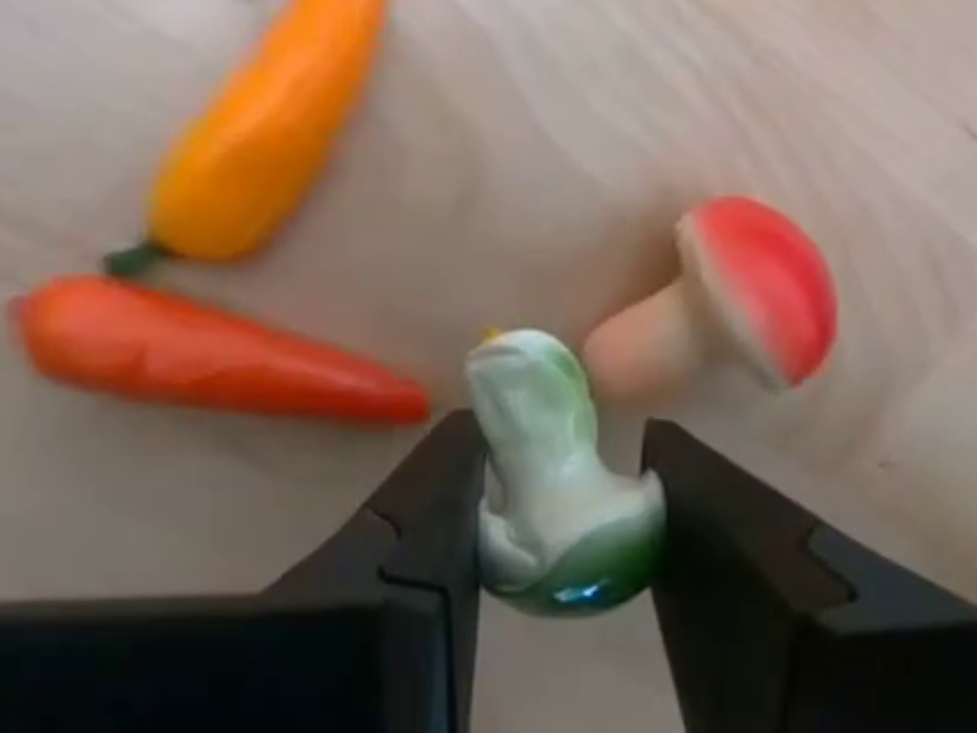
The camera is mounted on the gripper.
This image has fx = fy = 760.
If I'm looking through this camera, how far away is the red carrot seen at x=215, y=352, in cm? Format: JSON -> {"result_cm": 9.4}
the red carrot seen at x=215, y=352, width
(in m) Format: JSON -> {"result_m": 0.012}
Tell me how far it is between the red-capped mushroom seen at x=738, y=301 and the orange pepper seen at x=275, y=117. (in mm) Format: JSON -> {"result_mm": 59}
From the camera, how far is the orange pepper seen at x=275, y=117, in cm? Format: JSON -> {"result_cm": 8.8}
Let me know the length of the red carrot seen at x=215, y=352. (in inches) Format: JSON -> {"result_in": 2.1}
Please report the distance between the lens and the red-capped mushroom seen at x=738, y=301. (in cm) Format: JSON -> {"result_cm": 9.1}
